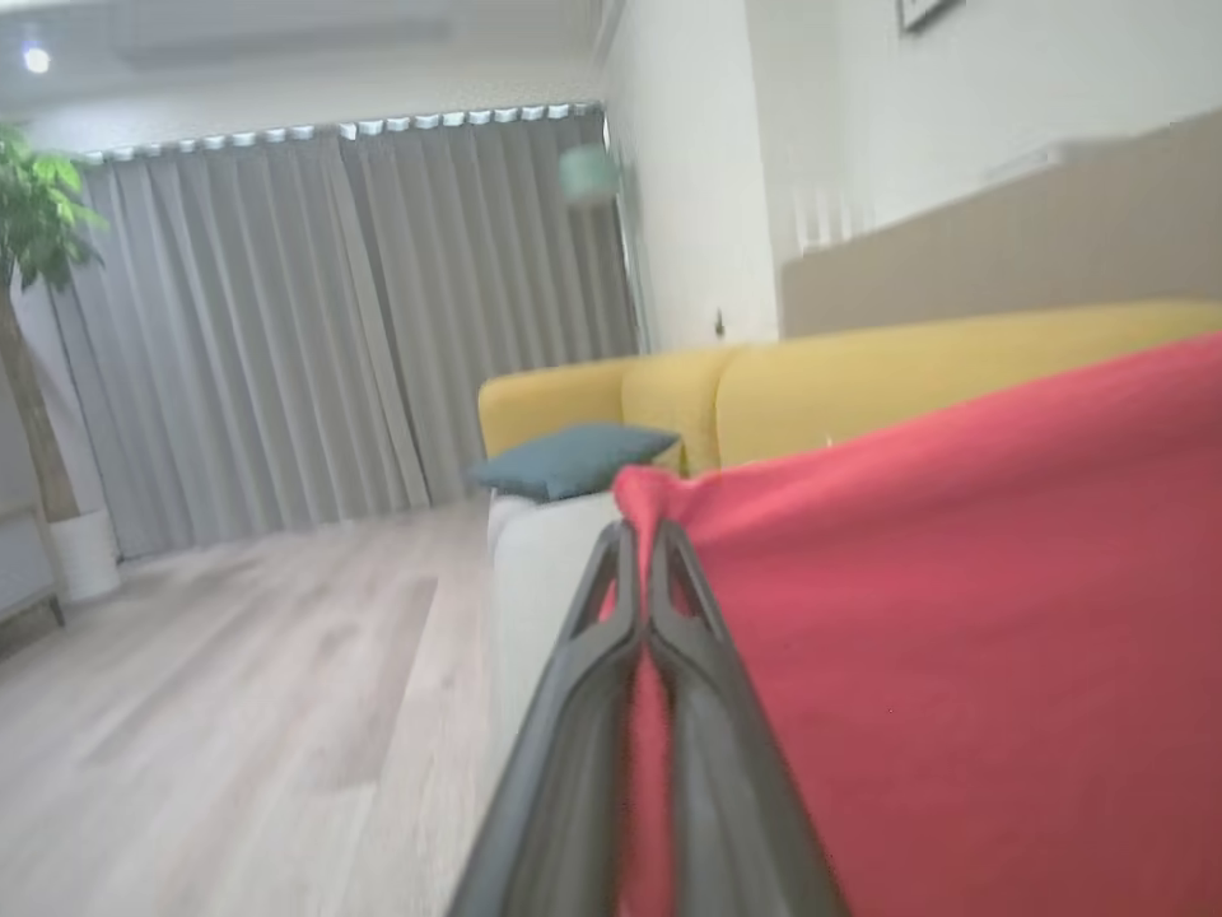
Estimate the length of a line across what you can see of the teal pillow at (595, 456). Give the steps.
Real size ≈ 60.2 cm
Edges: (476, 482), (678, 439)
Size in pixels = √((678 - 476)² + (482 - 439)²) = 207 px
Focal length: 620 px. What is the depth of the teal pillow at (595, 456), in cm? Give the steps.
Distance = focal length · real size / size in pixels = 620 · 60.2 / 207 = 180.3 cm
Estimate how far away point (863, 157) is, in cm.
177.3
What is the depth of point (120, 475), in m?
3.293
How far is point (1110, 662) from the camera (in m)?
0.110
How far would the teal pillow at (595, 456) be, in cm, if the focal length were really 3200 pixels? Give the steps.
Distance = focal length · real size / size in pixels = 3200 · 60.2 / 207 = 930.6 cm
